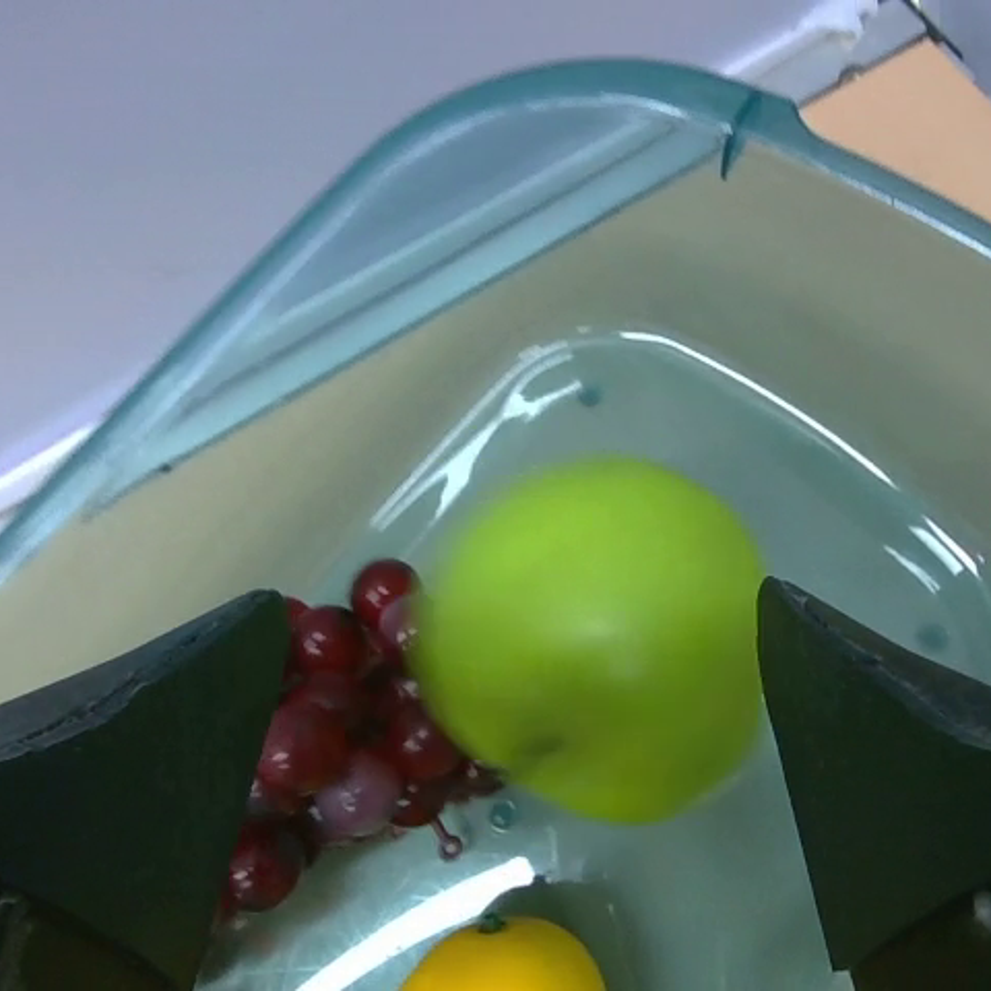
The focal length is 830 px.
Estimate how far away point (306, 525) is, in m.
0.26
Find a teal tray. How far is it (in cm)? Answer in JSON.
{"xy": [504, 124], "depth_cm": 22.7}
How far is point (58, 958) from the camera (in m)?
0.08
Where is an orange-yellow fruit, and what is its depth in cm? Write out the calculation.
Pixel: (504, 961)
Opposite edges: (426, 953), (591, 953)
Apparent size = 591 - 426 = 165 px
Real size ~ 4.0 cm
Depth = focal length * real size / apparent size = 830 * 4.0 / 165 = 20.1 cm
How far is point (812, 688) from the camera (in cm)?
12.0
